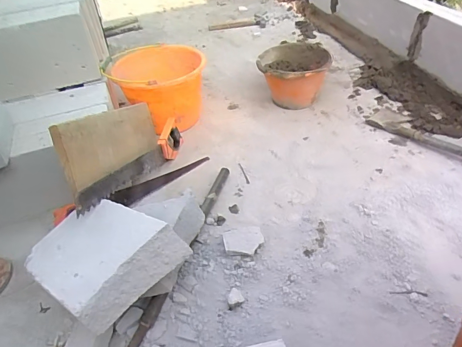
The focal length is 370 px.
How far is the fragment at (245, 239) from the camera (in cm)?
86.2
